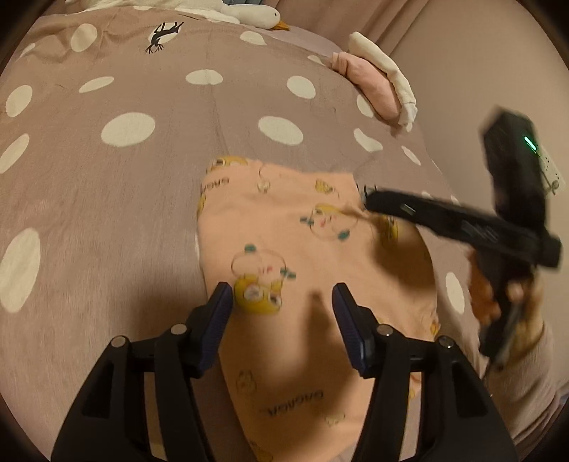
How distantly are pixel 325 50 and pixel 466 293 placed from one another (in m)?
0.975

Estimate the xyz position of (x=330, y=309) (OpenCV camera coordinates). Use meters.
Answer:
(0.028, 0.048, 0.128)

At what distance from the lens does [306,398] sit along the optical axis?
9.1 centimetres

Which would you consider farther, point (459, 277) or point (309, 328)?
point (459, 277)

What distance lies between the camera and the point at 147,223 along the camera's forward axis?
0.138 meters

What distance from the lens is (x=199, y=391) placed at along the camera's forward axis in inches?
3.72

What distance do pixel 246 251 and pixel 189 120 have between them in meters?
0.194

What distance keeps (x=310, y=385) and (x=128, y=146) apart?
25.1 centimetres

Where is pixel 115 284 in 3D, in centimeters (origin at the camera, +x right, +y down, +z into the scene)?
(-10.9, 3.4, 10.6)

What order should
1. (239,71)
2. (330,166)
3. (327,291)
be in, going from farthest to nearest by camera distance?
(239,71)
(330,166)
(327,291)

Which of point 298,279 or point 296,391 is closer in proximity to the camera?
point 296,391

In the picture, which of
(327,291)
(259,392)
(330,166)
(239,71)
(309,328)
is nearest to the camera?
(259,392)

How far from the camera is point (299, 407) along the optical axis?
87mm

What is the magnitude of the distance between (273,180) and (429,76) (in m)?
1.326

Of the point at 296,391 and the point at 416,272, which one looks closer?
the point at 296,391

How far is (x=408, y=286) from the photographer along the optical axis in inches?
6.09

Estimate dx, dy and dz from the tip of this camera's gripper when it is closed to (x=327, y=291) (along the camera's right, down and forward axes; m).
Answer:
(0.028, 0.003, 0.005)

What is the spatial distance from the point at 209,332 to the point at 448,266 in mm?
355

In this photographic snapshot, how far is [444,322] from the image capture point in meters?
0.207

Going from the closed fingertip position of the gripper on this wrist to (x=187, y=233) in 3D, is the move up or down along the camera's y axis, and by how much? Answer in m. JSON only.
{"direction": "up", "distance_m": 0.034}

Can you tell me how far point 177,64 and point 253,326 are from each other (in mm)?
431

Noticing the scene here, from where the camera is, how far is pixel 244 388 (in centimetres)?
8.9

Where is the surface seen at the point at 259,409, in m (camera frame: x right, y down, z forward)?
(-0.013, 0.090, 0.082)

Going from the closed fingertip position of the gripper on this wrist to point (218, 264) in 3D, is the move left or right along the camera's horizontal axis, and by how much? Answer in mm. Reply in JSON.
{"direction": "left", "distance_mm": 40}

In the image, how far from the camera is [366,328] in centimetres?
7.8

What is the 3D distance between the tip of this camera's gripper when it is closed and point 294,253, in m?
0.026

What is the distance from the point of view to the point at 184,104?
234 millimetres
